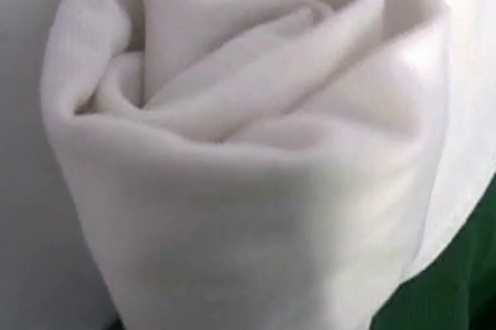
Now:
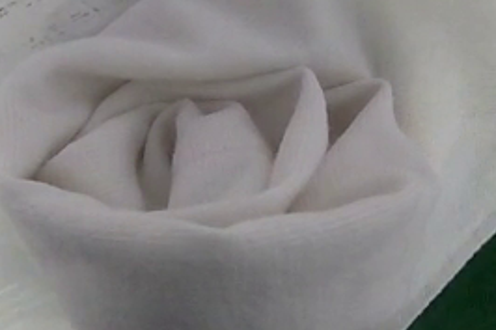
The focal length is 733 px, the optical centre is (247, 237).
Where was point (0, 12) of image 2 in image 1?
out of view
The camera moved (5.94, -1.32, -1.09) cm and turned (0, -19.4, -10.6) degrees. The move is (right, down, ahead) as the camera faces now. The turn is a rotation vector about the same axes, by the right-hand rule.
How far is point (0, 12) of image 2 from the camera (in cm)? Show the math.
Same point in image 1: out of view, so can't triangulate
Depth by eye ≈ 10.6 cm
